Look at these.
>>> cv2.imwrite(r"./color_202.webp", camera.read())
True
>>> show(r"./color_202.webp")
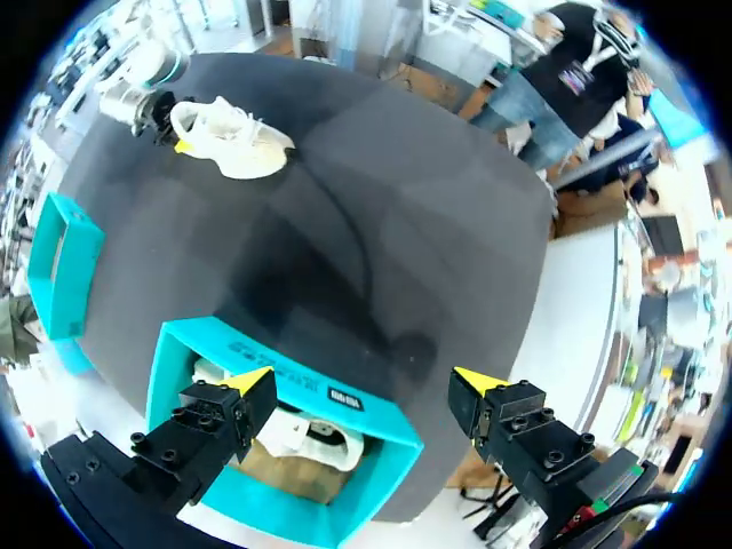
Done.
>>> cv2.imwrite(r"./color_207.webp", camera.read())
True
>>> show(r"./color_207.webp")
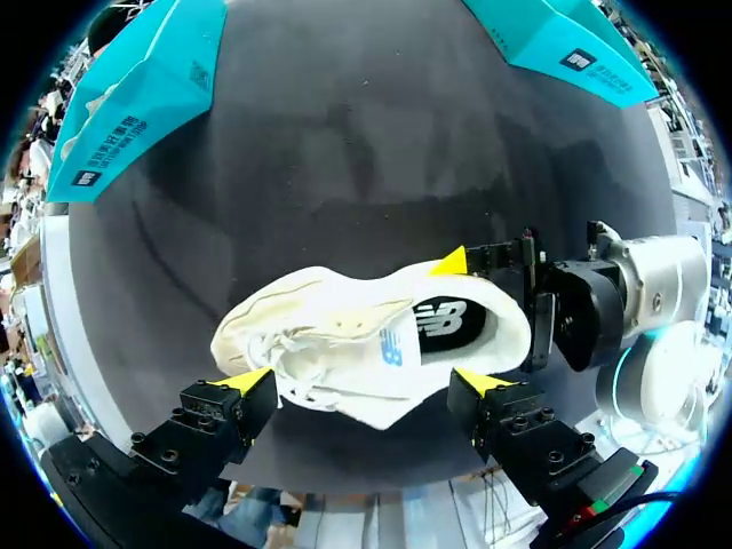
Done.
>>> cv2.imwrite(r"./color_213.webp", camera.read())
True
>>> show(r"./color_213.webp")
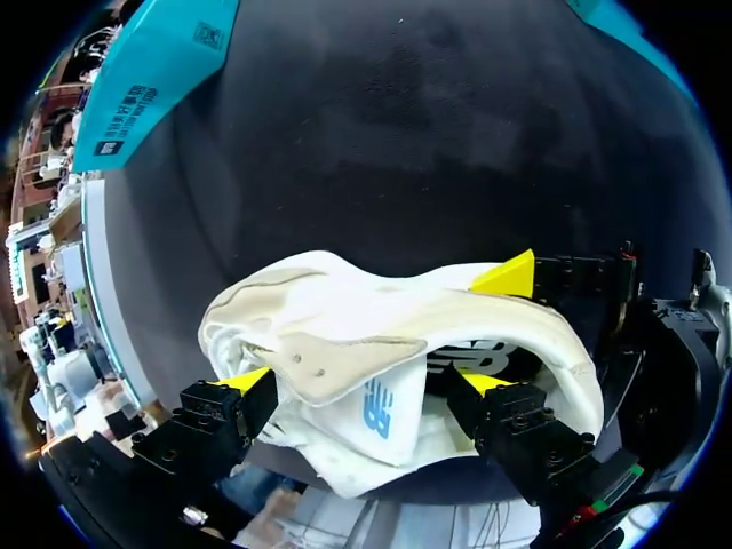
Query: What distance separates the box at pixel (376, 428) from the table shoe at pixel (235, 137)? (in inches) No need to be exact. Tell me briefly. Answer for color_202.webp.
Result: Around 19 inches, point to point.
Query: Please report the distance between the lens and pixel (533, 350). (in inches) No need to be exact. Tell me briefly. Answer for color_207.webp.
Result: Roughly 7 inches.
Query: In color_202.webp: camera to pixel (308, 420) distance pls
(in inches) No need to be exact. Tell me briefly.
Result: Maybe 11 inches.
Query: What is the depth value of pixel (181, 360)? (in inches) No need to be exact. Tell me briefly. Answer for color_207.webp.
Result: 11 inches or so.
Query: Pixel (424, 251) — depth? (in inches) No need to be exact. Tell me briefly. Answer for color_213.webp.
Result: 6 inches.
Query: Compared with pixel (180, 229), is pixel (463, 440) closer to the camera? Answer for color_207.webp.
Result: No.
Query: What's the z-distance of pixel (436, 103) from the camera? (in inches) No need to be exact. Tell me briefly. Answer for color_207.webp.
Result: Roughly 8 inches.
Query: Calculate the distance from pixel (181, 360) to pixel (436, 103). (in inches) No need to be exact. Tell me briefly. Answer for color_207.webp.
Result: About 19 inches, straight-line.
